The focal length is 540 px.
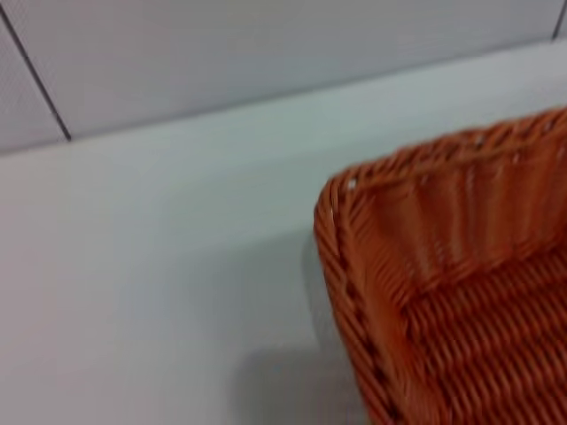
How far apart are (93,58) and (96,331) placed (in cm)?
17.4

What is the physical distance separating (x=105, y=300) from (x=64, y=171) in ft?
0.402

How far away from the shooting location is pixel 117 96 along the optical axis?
0.381 m

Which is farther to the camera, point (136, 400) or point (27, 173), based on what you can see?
point (27, 173)

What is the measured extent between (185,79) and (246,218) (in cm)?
11.3

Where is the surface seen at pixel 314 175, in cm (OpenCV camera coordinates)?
(2.6, -2.7, 36.9)

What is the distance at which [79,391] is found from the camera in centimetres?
29.6

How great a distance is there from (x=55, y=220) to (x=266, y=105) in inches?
6.88

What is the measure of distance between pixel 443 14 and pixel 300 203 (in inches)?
7.29

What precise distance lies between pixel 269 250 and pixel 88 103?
0.168m

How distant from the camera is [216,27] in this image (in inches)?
14.13

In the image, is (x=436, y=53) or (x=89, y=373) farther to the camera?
(x=436, y=53)

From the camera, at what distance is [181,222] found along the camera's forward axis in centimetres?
35.7

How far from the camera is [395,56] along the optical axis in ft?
1.383

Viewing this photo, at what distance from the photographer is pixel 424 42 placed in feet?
1.377

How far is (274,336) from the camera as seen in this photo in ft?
0.998

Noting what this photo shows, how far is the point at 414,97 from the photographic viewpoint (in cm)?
41.2

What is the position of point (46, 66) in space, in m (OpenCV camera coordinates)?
(-0.150, -0.096, 0.353)

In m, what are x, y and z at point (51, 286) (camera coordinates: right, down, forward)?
(-0.141, 0.045, 0.340)

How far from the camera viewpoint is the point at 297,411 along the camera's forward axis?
27.8 centimetres
